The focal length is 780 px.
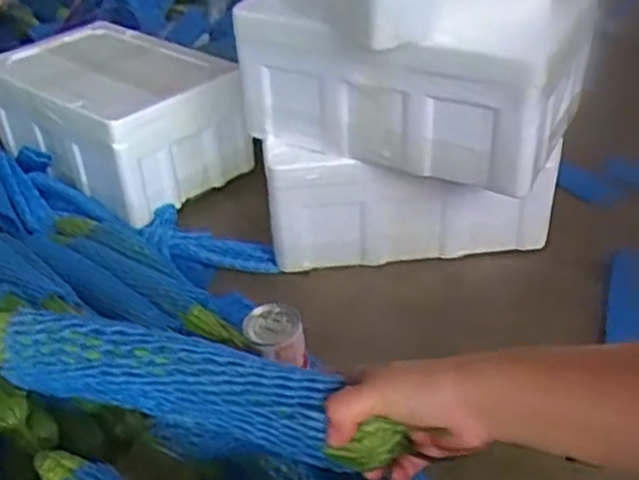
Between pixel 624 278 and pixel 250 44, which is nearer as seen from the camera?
pixel 250 44

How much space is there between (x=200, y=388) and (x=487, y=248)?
27.30 inches

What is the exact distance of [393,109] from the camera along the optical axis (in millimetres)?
922

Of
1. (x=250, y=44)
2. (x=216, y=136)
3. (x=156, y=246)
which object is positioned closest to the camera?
(x=250, y=44)

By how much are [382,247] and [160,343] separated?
60.1 cm

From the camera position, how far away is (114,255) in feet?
3.285

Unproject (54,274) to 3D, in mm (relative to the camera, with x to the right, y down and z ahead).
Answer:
(-310, 41, 913)

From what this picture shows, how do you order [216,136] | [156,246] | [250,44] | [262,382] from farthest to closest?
[216,136] > [156,246] > [250,44] > [262,382]

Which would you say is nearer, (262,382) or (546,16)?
(262,382)

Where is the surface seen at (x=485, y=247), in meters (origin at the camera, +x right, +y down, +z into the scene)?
(0.236, 0.011, 1.115)

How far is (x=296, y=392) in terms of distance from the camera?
50.9 cm

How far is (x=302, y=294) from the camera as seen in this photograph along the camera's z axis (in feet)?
3.627

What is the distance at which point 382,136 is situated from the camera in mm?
950

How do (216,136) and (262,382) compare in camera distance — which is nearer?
(262,382)

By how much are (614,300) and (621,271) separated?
0.146ft

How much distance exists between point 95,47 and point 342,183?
0.540 metres

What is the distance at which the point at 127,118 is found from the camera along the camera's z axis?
105.7 cm

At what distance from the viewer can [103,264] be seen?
0.977m

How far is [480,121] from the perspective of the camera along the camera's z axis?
883 millimetres

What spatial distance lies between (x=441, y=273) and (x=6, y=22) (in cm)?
111.9

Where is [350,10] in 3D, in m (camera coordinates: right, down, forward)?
(0.034, -0.251, 0.864)

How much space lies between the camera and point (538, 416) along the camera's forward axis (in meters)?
0.442

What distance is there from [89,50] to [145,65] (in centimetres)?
9.5
